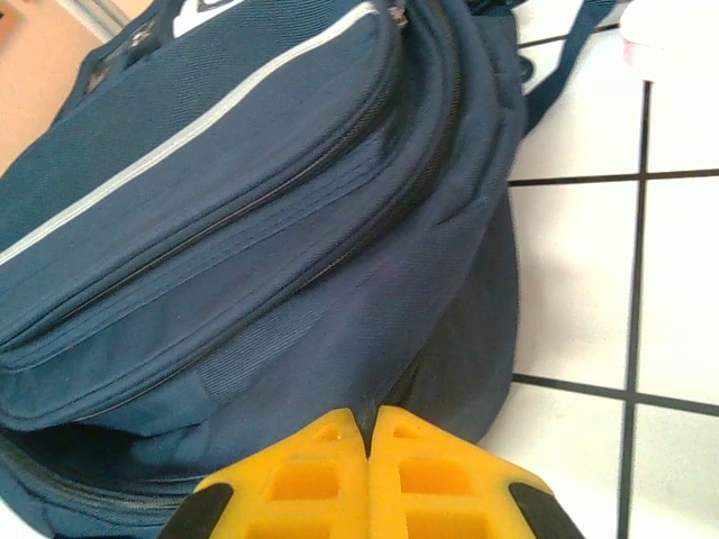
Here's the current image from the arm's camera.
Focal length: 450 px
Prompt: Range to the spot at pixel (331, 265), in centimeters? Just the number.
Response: 14.3

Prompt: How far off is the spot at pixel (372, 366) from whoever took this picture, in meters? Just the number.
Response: 0.130

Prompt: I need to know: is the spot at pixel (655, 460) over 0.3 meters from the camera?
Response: nope

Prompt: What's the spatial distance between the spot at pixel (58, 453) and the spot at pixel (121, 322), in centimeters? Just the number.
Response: 6.6

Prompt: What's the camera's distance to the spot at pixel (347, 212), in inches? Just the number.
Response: 5.6

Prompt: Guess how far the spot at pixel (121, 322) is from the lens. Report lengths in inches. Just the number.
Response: 6.6

